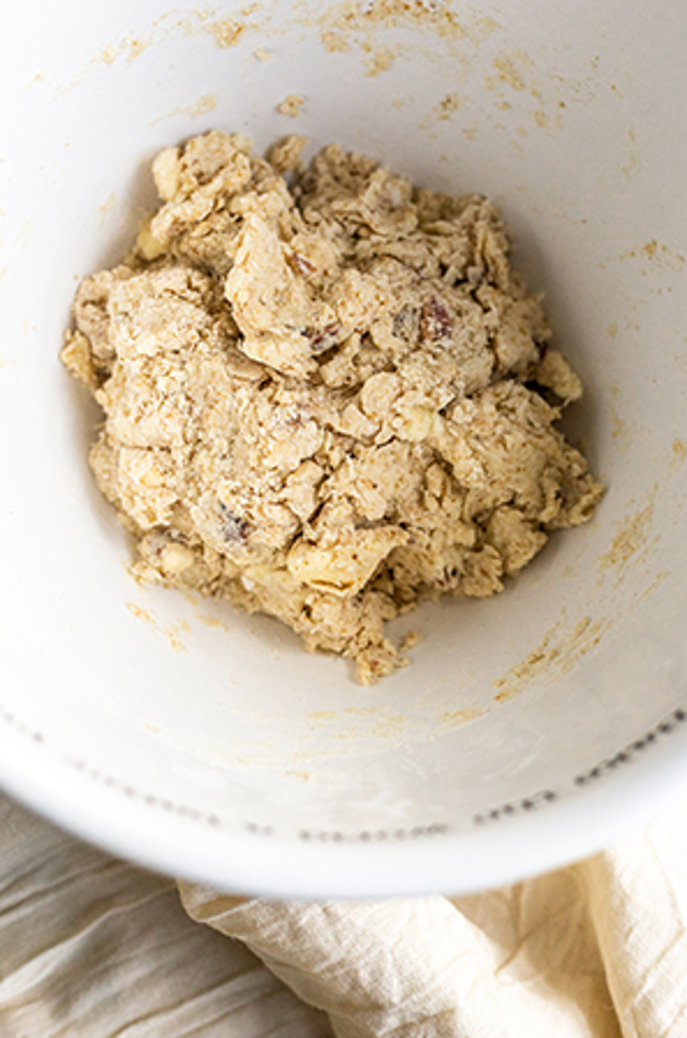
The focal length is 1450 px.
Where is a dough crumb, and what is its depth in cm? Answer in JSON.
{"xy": [327, 396], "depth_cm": 36.8}
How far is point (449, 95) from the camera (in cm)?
38.9
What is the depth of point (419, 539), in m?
0.372
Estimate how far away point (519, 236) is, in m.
0.403
